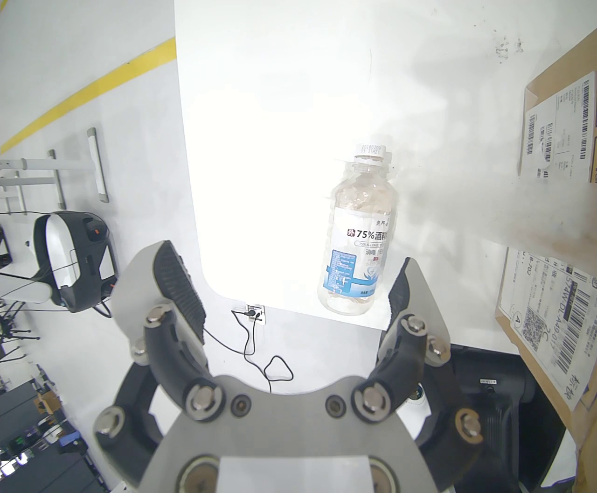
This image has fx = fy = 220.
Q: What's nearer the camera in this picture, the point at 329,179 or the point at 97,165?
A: the point at 329,179
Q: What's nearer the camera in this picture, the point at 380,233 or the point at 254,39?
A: the point at 380,233
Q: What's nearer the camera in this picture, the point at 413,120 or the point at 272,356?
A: the point at 413,120
